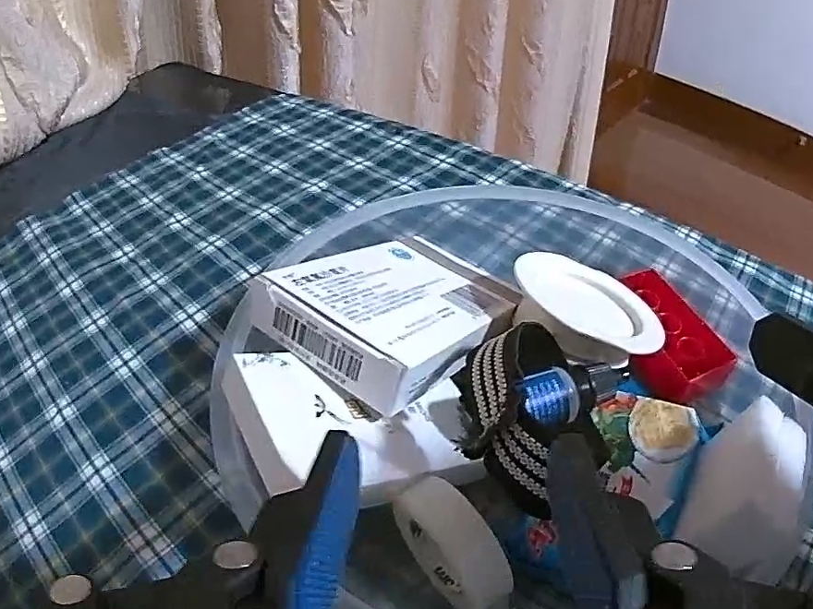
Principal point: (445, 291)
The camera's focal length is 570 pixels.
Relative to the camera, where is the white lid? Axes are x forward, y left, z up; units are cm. (20.7, -5.1, -0.1)
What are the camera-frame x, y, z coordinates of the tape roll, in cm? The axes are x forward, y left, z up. (14.3, 0.0, -6.5)
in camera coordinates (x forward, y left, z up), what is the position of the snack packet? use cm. (18.8, -7.1, -4.6)
